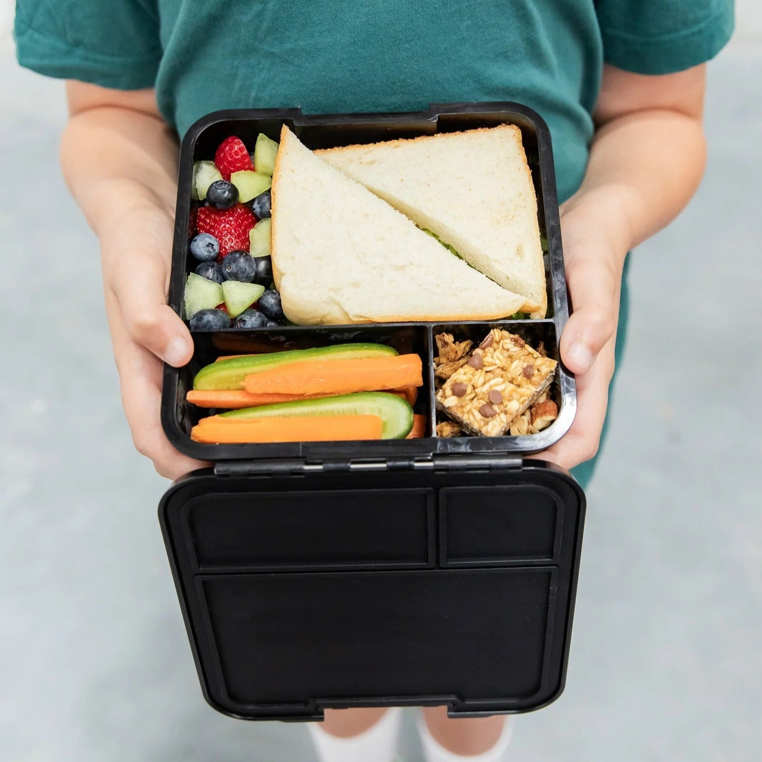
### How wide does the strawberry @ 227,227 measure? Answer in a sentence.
The strawberry @ 227,227 has a width of 0.028 m.

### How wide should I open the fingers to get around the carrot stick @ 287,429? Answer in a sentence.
The real-world width of the carrot stick @ 287,429 is close to 0.010 m.

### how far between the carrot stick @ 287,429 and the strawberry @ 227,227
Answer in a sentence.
The distance separating the carrot stick @ 287,429 and the strawberry @ 227,227 is roughly 0.119 m.

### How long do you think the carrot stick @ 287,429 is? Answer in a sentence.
The physical length of the carrot stick @ 287,429 comes to roughly 0.076 m.

